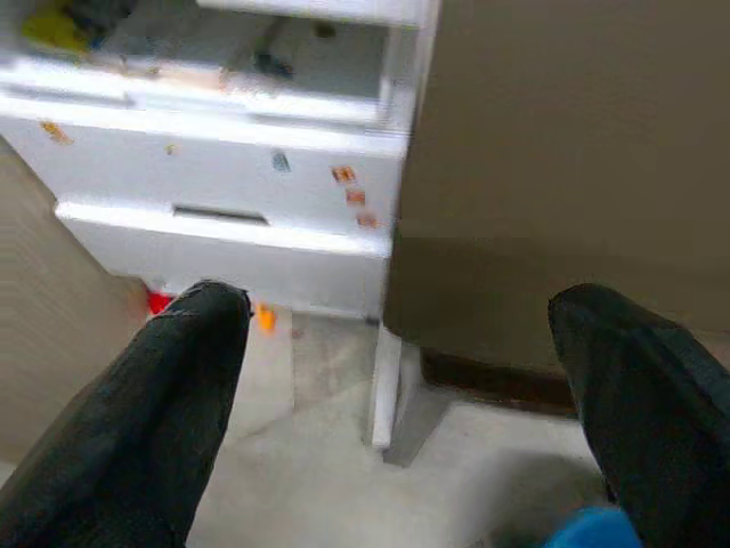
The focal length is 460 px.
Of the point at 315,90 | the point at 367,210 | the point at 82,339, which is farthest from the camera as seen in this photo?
the point at 82,339

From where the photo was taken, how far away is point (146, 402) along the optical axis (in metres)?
0.061

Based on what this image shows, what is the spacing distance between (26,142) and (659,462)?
2.018ft

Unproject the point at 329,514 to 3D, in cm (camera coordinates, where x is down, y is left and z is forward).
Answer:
(36.0, 5.3, 67.7)

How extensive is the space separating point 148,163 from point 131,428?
20.85 inches

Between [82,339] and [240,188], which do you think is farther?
[82,339]

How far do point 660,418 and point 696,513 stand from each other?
12mm

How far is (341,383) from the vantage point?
0.749m

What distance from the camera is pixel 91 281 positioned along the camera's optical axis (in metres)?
0.665

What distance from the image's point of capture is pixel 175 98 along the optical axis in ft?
1.449

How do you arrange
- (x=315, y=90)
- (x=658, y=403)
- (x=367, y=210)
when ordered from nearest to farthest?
1. (x=658, y=403)
2. (x=315, y=90)
3. (x=367, y=210)

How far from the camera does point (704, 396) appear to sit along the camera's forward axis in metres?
0.061

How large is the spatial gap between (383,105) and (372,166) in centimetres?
7.7

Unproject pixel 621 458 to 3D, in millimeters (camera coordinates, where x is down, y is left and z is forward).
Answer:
(32, -43, 77)

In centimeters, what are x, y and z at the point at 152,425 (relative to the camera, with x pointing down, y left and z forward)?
(2.1, 2.8, 6.1)

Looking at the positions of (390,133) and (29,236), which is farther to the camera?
(29,236)

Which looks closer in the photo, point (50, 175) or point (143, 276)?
point (50, 175)

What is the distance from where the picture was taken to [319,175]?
0.500 meters

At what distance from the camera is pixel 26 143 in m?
0.499

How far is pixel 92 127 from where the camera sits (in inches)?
19.14

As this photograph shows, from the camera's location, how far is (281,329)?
77.8 cm

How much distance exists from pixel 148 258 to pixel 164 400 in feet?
2.216
